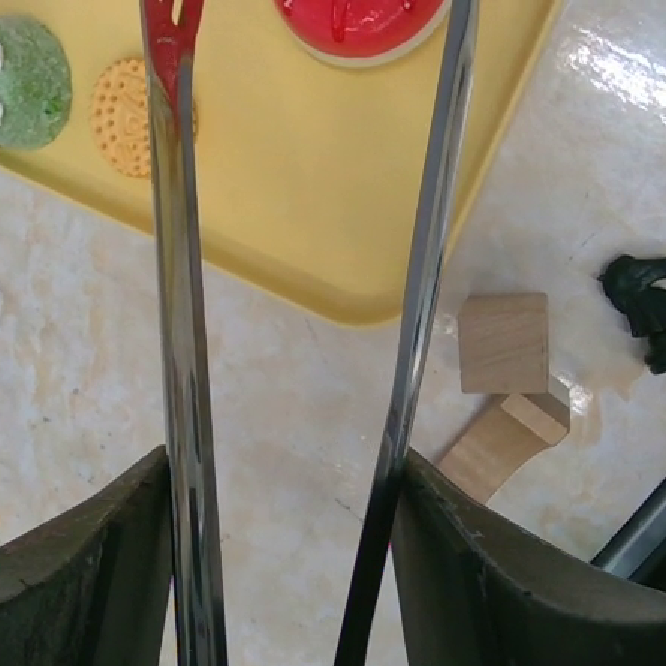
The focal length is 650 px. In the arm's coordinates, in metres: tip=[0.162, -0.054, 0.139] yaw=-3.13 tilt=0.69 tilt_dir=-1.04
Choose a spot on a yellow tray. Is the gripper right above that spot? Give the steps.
Yellow tray: pixel (312, 127)
Where the gripper would land: (411, 332)
Error right in the image ≈ -0.043 m
Error up in the image ≈ 0.080 m
Image right, in the arm's axes = (cos(yaw), sin(yaw)) = (cos(-3.13), sin(-3.13)) = (-1.000, -0.012)
Image up, in the arm's axes = (-sin(yaw), cos(yaw)) = (0.012, -1.000)
Move = error right × image right + error up × image up = -0.043 × (-1.000, -0.012) + 0.080 × (0.012, -1.000) = (0.044, -0.079) m
New position = tip + move = (0.162, -0.054) + (0.044, -0.079) = (0.206, -0.133) m
Length of the move = √(0.044² + (-0.079)²) = 0.090 m
Lined up (within 0.02 m)? 0.090 ≥ 0.02, so no
